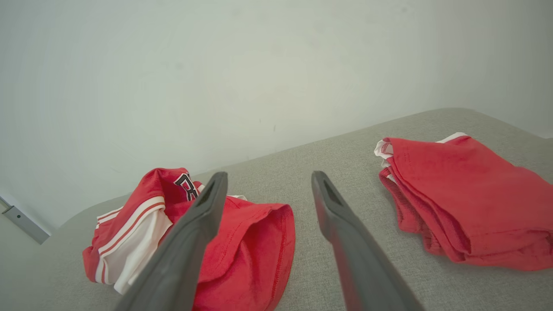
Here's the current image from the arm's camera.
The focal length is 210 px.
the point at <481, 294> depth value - 17 cm
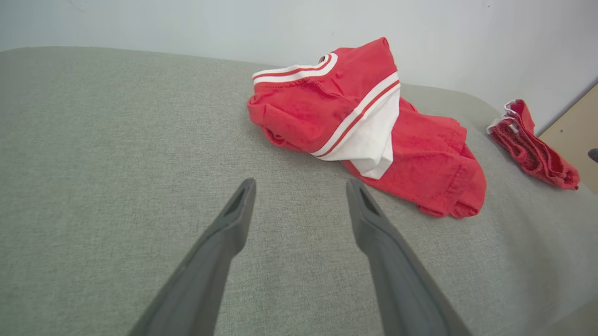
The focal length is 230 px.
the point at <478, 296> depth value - 20 cm
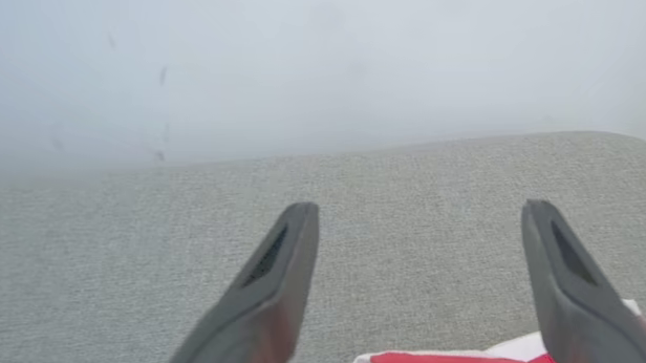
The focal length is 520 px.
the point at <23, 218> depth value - 36 cm
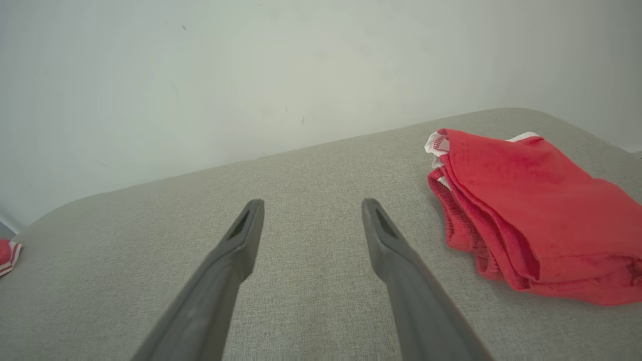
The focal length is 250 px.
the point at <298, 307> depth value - 20 cm
